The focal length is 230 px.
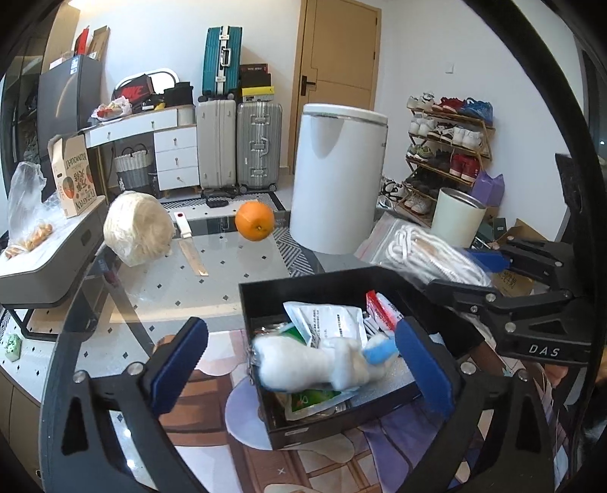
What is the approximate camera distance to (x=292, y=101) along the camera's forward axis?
6.271 ft

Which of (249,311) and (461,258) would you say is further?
(249,311)

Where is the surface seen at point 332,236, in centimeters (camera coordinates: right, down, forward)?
(4.6, -2.3, 35.9)

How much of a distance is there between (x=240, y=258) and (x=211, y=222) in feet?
0.464

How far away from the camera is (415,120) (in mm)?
1420

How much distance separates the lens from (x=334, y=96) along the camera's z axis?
78.54 inches

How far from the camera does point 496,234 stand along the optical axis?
101.6 cm

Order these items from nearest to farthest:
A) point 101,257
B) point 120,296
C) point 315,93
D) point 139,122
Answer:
point 120,296, point 101,257, point 139,122, point 315,93

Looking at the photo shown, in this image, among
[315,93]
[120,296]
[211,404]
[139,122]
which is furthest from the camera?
[315,93]

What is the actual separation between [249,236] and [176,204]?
1.551 m

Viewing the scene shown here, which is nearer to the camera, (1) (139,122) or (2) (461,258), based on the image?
(2) (461,258)

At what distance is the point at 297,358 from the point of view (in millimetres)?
122

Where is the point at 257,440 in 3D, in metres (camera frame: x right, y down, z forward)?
(-0.034, 0.144, 0.133)

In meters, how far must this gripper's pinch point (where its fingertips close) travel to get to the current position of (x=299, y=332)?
0.055

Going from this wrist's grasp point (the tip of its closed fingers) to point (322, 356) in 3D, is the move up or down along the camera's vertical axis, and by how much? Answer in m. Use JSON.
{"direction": "down", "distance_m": 0.027}

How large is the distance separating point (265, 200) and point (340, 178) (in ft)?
4.836

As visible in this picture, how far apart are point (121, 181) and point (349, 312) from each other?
6.947ft

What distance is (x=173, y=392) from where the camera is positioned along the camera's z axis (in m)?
0.066

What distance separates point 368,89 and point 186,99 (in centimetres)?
186.0

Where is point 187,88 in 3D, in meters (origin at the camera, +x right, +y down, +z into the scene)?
(-0.854, -1.221, 1.263)

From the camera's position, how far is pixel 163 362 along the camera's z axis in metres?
0.067

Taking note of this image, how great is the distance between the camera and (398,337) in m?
0.105

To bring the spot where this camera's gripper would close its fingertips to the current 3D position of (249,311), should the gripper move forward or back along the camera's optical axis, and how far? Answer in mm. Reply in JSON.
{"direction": "forward", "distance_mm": 61}

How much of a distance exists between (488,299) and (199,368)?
234 millimetres

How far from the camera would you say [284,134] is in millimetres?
2094

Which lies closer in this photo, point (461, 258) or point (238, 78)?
point (461, 258)

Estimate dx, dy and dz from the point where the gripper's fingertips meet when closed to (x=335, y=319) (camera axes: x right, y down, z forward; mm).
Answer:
(28, 22, 57)
